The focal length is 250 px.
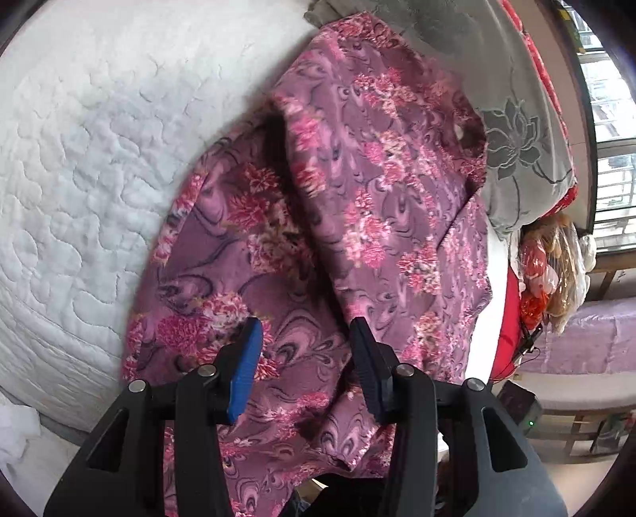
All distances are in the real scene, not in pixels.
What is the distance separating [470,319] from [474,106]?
1.120ft

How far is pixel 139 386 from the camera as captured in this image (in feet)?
0.200

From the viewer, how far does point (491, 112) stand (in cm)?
26.5

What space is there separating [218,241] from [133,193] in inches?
2.30

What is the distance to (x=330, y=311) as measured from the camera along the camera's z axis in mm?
156

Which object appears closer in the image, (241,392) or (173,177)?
(241,392)

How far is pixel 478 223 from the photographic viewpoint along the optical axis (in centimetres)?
35.9

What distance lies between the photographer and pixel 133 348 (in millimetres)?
90

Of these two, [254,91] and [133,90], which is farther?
[254,91]

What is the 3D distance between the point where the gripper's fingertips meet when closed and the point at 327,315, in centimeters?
2.8

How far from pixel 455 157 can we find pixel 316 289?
0.347 meters

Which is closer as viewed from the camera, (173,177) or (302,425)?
(173,177)

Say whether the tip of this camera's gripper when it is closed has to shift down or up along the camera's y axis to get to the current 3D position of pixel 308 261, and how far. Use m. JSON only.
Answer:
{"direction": "up", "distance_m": 0.034}

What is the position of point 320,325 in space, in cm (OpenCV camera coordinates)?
(0.9, 4.2, 15.5)

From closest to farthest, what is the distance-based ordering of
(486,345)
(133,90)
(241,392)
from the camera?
(241,392), (133,90), (486,345)

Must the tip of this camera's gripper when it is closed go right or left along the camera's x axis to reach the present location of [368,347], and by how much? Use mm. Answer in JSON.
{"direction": "right", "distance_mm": 25}

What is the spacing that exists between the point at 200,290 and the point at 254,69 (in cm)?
16.9

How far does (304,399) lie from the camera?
5.60 inches

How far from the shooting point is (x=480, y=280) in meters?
0.338

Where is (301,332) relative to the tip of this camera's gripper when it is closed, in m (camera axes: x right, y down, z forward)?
(-0.004, 0.010, 0.018)

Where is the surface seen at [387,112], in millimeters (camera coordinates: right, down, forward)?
(87, -161, 221)

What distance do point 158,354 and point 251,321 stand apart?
52mm

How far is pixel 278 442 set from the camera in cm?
14.5

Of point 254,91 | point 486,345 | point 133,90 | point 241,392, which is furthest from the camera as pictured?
point 486,345

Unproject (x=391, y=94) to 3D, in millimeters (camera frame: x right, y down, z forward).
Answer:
(104, -205, 239)

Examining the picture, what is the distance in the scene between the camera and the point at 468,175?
13.68 inches

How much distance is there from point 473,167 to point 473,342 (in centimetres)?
32.1
